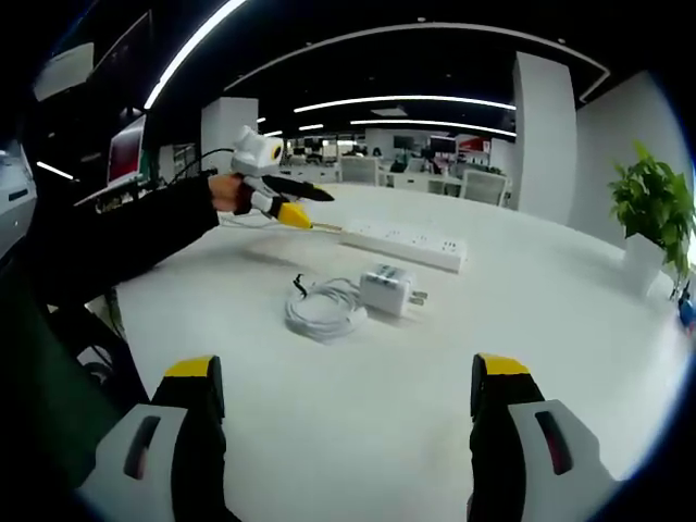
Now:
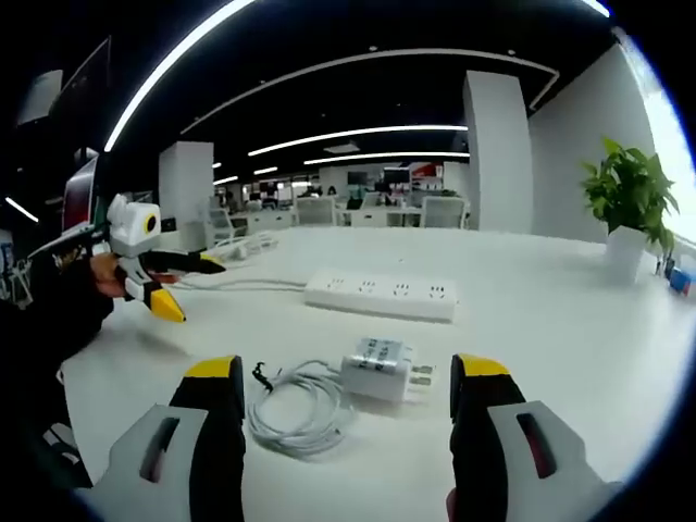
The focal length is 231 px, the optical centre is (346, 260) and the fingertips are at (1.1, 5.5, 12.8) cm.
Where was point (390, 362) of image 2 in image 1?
[394, 280]
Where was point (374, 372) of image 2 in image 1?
[382, 286]
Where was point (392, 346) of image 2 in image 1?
[399, 271]
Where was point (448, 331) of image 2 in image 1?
[453, 279]
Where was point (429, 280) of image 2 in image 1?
[445, 236]
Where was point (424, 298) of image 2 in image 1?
[437, 250]
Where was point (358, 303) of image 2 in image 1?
[384, 247]
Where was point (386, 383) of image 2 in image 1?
[390, 297]
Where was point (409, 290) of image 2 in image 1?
[426, 242]
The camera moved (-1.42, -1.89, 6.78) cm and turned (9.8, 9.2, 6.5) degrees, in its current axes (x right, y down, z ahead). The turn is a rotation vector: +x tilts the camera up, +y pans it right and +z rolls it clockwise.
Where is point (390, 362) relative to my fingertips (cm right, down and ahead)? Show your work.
Match in image 1: (394, 280)
Lens distortion: too large to triangulate
Depth ≈ 14.3 cm
Right of the camera ≈ 3.0 cm
Down from the camera ≈ 6.9 cm
Offset = (right, down, depth) - fingertips = (3.0, 6.9, 14.3) - (1.1, 5.5, 12.8) = (1.9, 1.4, 1.5) cm
Between the fingers? no
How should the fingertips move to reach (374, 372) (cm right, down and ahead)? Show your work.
Match in image 1: (382, 286)
Lens distortion: too large to triangulate
Depth ≈ 14.4 cm
Right of the camera ≈ 1.9 cm
Down from the camera ≈ 7.7 cm
Offset = (right, down, depth) - fingertips = (1.9, 7.7, 14.4) - (1.1, 5.5, 12.8) = (0.8, 2.2, 1.6) cm
Between the fingers? no
